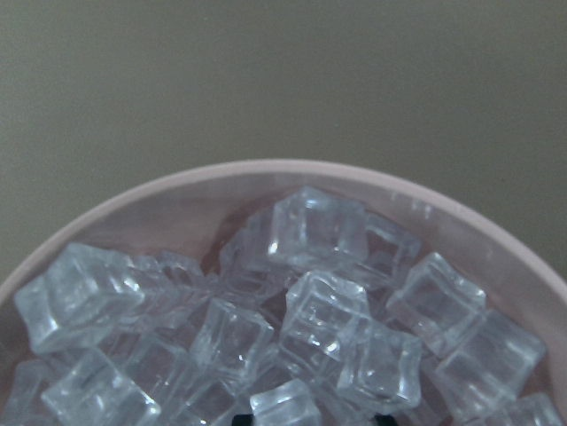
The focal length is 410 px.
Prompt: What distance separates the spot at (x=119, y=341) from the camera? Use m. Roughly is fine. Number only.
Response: 0.14

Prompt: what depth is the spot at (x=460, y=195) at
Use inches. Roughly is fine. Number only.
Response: 8

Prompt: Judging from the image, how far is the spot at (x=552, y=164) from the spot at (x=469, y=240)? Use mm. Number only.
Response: 55

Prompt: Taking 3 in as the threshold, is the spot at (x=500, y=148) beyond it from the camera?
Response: yes

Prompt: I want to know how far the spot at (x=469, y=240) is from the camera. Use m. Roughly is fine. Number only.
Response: 0.20

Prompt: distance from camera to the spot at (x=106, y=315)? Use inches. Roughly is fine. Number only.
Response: 5

